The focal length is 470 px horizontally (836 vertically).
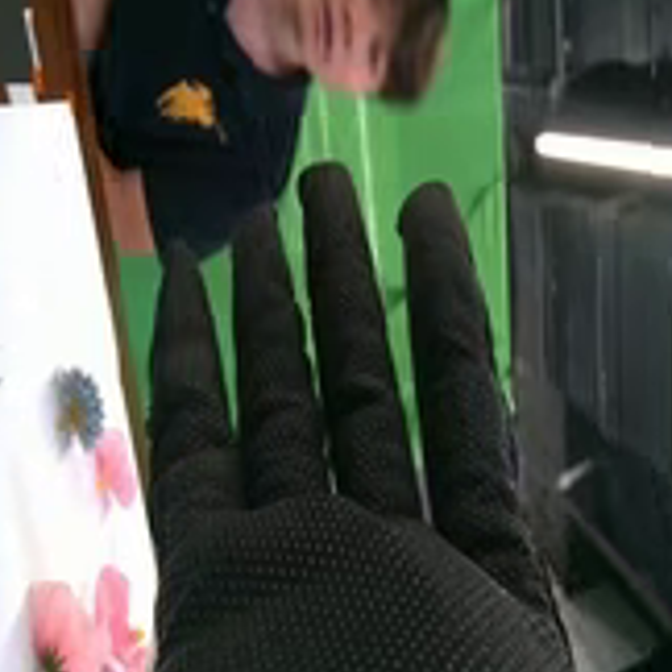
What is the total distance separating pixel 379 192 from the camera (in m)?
1.44

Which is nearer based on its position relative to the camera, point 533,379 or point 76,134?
point 76,134

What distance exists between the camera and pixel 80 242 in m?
0.39

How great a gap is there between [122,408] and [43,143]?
158 millimetres

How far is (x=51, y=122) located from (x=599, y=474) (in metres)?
3.04

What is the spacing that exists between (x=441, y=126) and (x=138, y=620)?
128.0 centimetres

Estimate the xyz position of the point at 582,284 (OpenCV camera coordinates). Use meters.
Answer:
(1.344, -0.160, 2.576)

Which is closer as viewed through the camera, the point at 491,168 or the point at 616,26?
the point at 491,168

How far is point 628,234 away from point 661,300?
22.4 centimetres

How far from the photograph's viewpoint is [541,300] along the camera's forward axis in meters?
2.89

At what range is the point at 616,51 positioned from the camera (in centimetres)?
223.1

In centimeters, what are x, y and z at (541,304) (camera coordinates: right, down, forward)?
(125.8, -10.9, 290.0)

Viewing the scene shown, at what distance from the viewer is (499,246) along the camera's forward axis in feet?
5.13

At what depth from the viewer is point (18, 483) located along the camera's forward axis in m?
0.26

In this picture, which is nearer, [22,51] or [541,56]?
[22,51]

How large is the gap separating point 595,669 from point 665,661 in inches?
13.90

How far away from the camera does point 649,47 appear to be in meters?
2.09

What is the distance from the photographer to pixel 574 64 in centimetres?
245.1

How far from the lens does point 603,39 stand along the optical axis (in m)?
2.28

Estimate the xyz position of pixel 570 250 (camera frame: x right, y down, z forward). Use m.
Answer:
(1.298, -0.266, 2.616)

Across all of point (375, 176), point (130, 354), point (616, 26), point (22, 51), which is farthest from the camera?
point (616, 26)

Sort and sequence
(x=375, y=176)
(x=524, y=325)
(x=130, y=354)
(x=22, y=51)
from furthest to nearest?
(x=524, y=325)
(x=375, y=176)
(x=130, y=354)
(x=22, y=51)

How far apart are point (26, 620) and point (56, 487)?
59 mm
